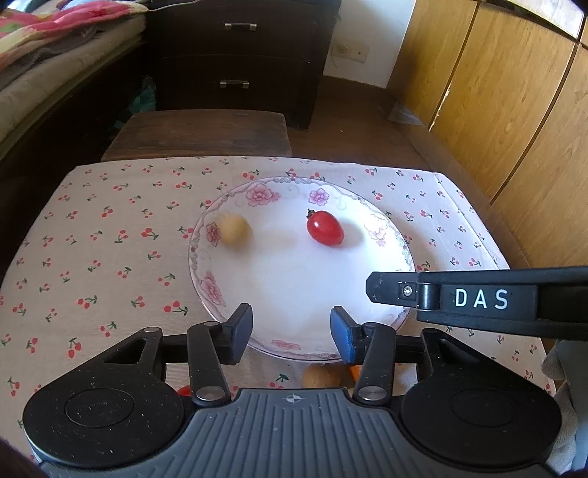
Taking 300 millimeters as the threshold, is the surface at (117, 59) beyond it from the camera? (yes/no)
Yes
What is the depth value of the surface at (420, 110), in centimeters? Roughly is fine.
92 centimeters or so.
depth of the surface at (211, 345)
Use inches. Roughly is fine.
Depth: 3 inches.
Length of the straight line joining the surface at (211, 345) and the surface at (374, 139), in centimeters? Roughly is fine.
About 107 centimeters, straight-line.
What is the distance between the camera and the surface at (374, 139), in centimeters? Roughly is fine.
It's about 98 centimeters away.
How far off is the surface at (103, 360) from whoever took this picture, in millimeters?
About 66 millimeters.
